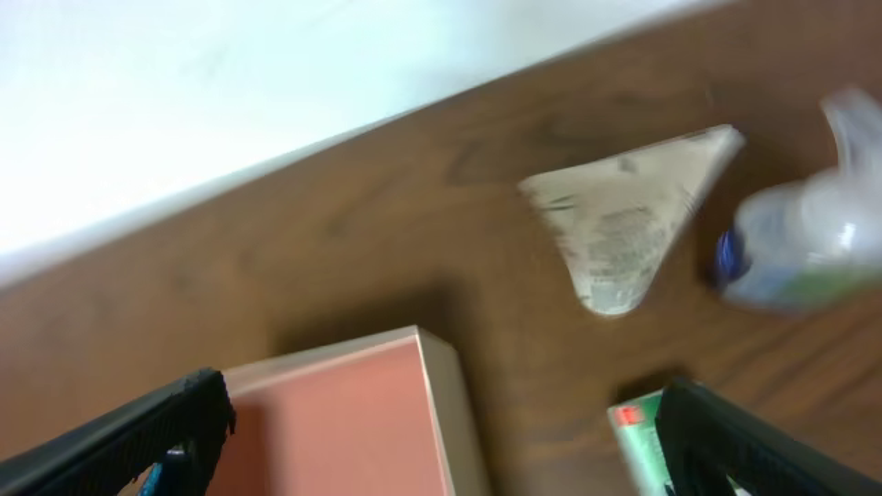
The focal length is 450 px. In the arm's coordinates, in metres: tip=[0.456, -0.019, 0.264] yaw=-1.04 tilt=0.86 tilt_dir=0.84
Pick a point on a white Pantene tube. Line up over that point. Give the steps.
White Pantene tube: at (616, 204)
Spot straight below the gripper: (558, 421)
Offset right in the image ≈ 0.049 m
Offset up in the image ≈ 0.086 m
Image right, in the arm's axes = (cos(yaw), sin(yaw)) = (cos(-1.04), sin(-1.04)) = (0.506, -0.862)
Image up, in the arm's axes = (-sin(yaw), cos(yaw)) = (0.862, 0.506)
Move = offset right × image right + offset up × image up = 0.049 × (0.506, -0.862) + 0.086 × (0.862, 0.506) = (0.099, 0.001) m
Goal = tip + move = (0.456, -0.019) + (0.099, 0.001) = (0.555, -0.018) m
Length of the move = √(0.099² + 0.001²) = 0.099 m
Lined up before the move (within 0.02 m)? 0.099 ≥ 0.02, so no
